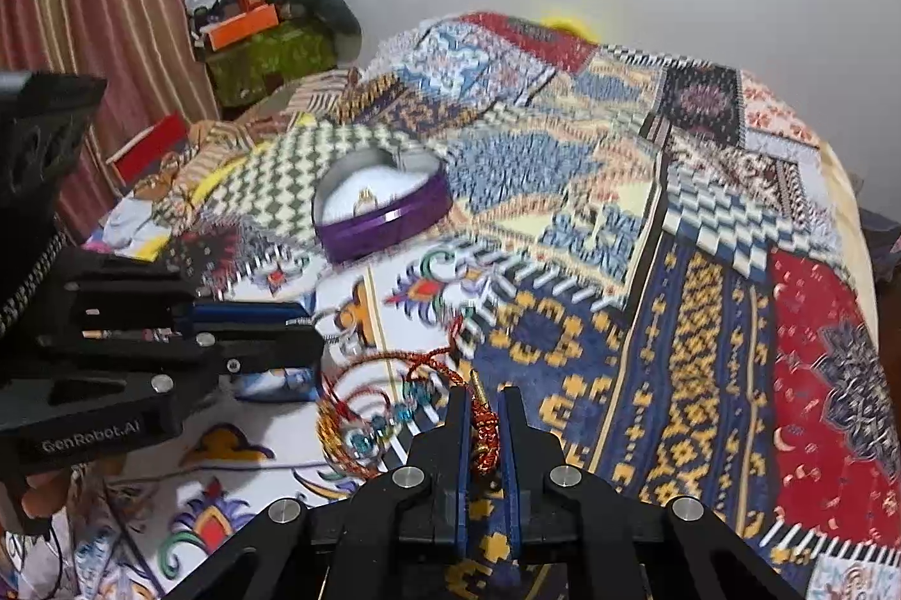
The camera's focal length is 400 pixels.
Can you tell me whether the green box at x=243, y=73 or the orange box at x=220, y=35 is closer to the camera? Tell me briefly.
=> I'd say the orange box.
